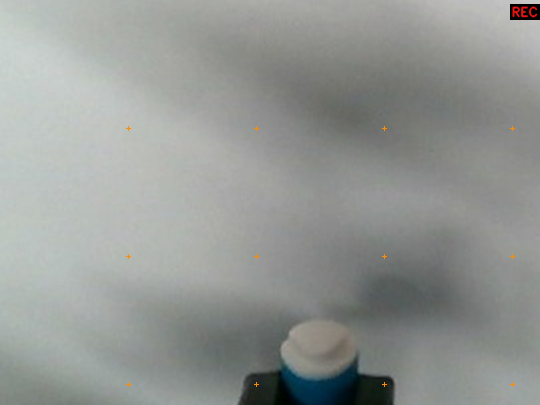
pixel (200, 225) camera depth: 22.9cm
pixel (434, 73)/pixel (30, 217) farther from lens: pixel (30, 217)
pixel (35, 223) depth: 23.8cm
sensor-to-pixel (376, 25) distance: 20.5cm
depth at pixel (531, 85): 20.2cm
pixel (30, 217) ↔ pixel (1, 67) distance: 4.4cm
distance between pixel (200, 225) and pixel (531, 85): 10.1cm
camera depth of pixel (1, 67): 22.6cm
